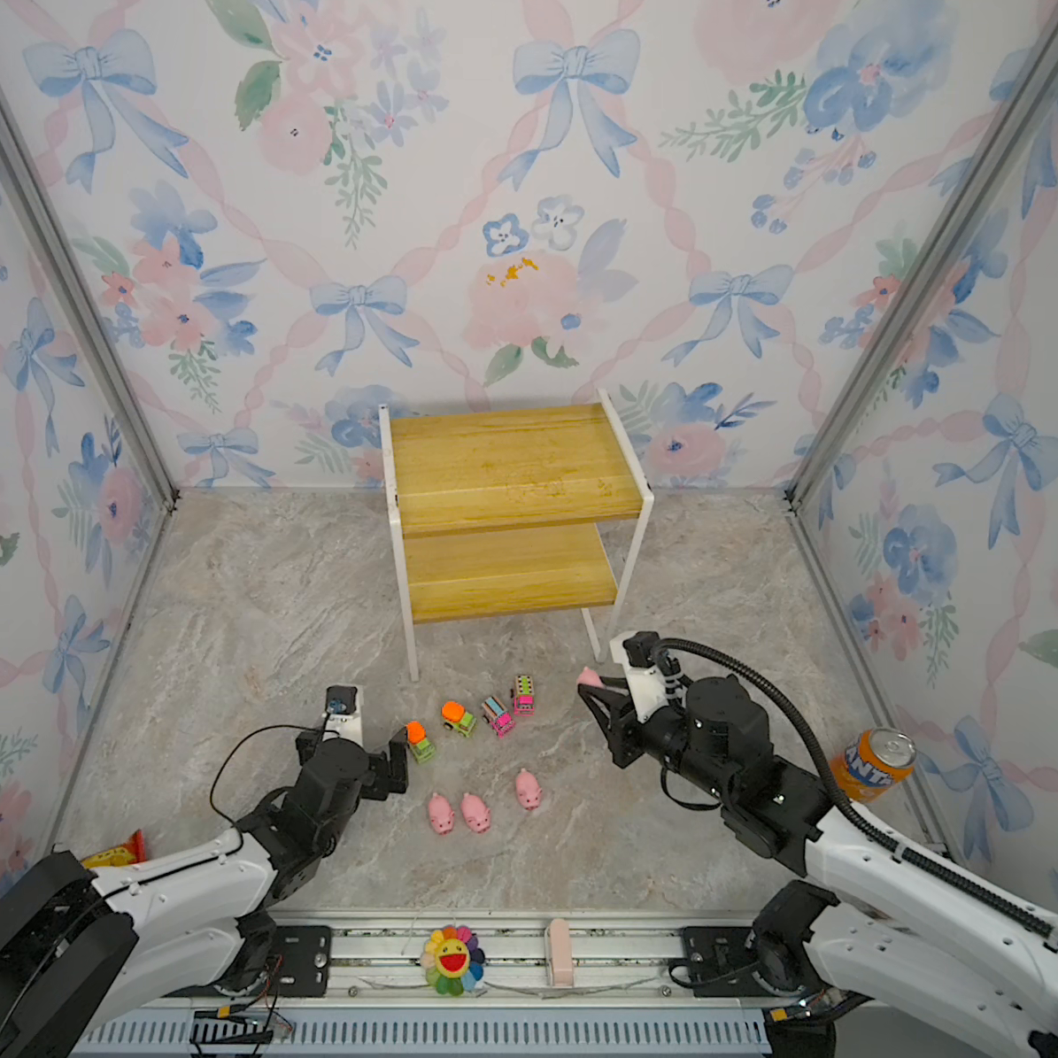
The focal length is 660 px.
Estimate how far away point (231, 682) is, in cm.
98.6
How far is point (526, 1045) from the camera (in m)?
0.71
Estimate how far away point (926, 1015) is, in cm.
54.5
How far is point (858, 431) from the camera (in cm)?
109.8
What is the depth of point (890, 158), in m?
0.82
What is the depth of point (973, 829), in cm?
85.9
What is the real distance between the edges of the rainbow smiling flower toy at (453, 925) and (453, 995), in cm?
6.8
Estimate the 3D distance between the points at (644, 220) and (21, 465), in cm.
87.6
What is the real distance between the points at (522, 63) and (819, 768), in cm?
80.1
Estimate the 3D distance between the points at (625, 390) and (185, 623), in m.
0.81
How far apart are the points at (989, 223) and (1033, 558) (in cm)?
42.8
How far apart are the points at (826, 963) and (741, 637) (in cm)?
50.2
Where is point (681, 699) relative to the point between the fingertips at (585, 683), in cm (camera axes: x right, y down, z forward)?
9.3, 0.6, -6.3
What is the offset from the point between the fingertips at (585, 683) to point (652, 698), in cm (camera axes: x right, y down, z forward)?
4.8, -0.3, -10.3
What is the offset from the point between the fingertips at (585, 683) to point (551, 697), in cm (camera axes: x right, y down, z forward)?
-1.5, 5.0, 16.6
